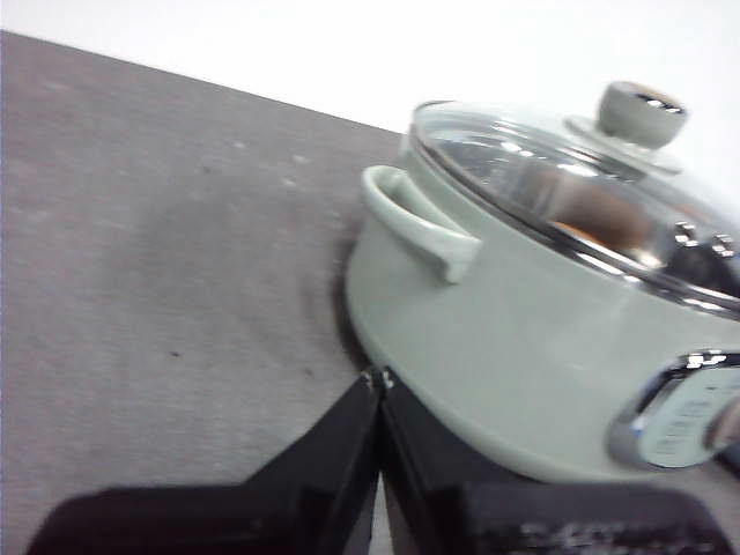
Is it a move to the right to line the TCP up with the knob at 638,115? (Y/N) Y.
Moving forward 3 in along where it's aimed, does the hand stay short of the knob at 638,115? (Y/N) Y.
